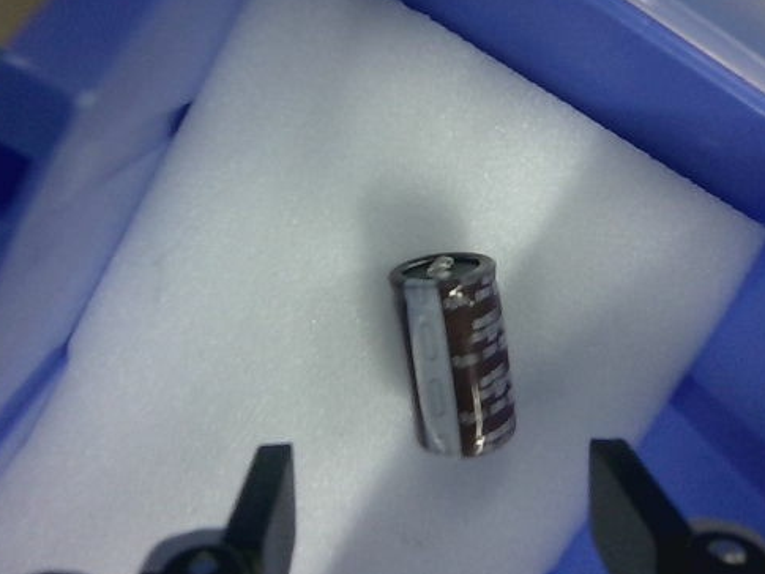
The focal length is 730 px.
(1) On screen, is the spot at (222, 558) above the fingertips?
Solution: No.
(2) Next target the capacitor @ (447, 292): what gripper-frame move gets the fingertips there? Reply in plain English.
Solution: Head 0.2in right, 1.2in up and 2.1in forward.
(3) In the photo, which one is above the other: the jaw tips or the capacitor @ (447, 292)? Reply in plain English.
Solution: The capacitor @ (447, 292) appears above the jaw tips in the photo.
